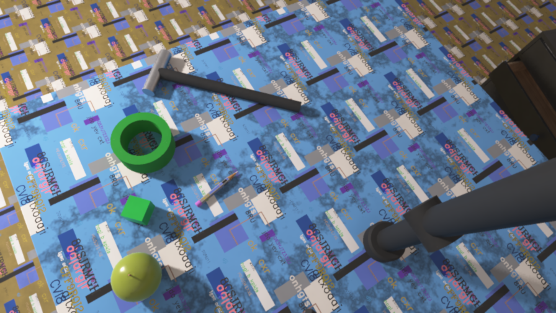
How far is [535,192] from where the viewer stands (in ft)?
0.781

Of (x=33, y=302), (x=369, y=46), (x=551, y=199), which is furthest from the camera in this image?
(x=33, y=302)

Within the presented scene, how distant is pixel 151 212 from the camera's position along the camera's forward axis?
24.12 inches

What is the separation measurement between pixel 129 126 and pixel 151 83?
11.6 centimetres

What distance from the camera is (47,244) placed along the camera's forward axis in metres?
0.580

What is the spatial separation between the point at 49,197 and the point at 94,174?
8.3 centimetres

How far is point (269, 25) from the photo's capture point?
0.837 metres

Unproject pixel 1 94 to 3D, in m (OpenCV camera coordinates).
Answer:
(-1.282, -0.286, 1.530)

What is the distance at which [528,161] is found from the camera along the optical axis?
76.5 centimetres

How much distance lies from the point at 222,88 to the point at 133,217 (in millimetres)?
320

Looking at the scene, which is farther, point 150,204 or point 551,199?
point 150,204

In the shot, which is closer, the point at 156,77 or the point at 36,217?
the point at 36,217

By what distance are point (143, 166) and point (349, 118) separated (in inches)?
17.69

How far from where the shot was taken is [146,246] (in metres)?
0.597

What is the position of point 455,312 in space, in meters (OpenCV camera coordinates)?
(0.330, 0.291, 0.614)

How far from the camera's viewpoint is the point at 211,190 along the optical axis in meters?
0.641

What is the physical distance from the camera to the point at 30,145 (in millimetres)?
646
